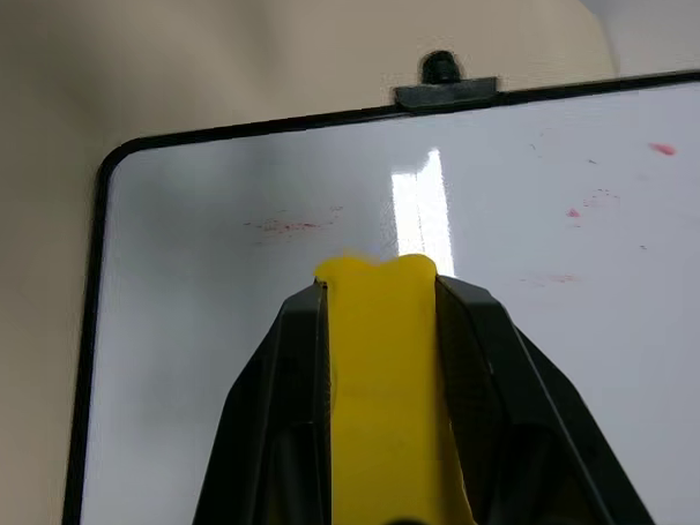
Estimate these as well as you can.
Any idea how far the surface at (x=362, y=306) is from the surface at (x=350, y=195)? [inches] around 1.9 in
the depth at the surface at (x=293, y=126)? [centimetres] around 14.1 cm
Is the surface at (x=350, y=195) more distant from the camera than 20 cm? no
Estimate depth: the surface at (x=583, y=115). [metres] around 0.140 m
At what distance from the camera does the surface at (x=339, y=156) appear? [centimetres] around 13.9 cm
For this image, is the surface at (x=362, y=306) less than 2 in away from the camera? no
